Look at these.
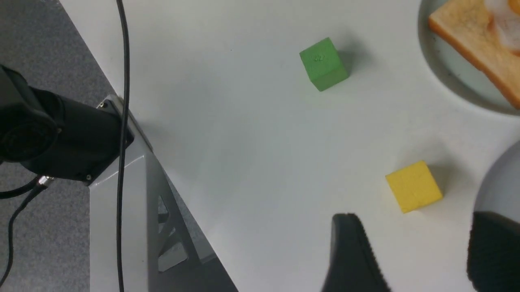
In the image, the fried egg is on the right.
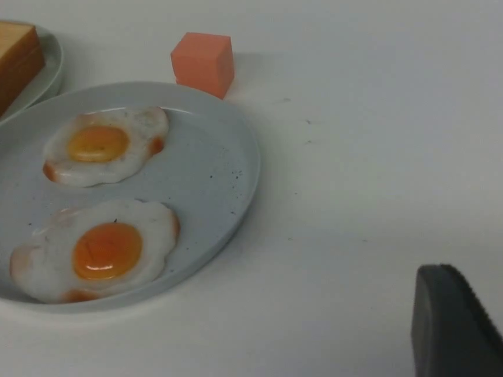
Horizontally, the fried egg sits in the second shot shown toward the left.
